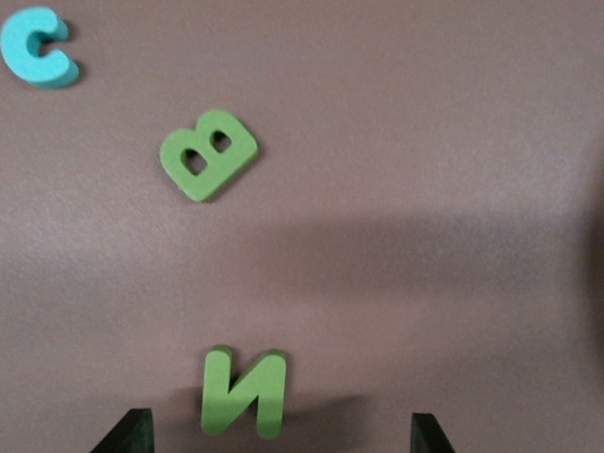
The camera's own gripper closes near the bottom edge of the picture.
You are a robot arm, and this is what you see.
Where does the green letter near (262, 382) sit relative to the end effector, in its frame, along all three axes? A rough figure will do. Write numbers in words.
Left: one centimetre / up: two centimetres / back: zero centimetres.
